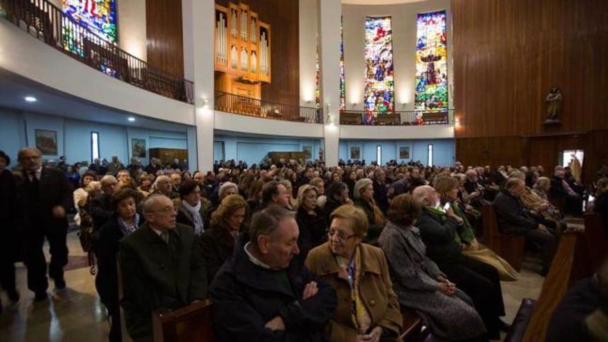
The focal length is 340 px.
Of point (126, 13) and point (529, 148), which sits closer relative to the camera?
point (126, 13)

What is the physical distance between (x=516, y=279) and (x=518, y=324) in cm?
129

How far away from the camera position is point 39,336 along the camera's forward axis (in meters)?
2.88

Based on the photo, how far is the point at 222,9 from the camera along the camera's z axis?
15.8 m

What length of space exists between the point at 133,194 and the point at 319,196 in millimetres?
2280

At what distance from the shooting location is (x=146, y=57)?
1246cm

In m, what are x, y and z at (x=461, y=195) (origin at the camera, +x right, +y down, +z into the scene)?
(2.53, 0.40, 5.45)

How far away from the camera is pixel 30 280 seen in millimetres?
3561

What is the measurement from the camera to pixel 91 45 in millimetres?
7520

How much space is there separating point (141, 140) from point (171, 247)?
40.6ft

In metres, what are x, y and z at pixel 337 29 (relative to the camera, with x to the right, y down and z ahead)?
(1.64, -6.94, 16.59)

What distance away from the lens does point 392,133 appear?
19141mm

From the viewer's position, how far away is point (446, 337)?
2283 millimetres

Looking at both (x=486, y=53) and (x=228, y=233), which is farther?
(x=486, y=53)

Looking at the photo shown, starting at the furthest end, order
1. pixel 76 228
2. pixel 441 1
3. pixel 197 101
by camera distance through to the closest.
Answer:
pixel 441 1
pixel 197 101
pixel 76 228

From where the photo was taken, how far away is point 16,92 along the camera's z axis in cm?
629

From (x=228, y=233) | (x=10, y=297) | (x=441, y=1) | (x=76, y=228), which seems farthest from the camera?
(x=441, y=1)

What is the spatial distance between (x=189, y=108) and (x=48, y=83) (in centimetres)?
563

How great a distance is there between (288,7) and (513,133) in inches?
519

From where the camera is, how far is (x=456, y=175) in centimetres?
632

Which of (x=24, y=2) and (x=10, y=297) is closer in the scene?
(x=10, y=297)

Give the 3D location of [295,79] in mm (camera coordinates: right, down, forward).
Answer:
(-493, -5203, 19312)

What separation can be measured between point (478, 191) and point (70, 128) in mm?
11259
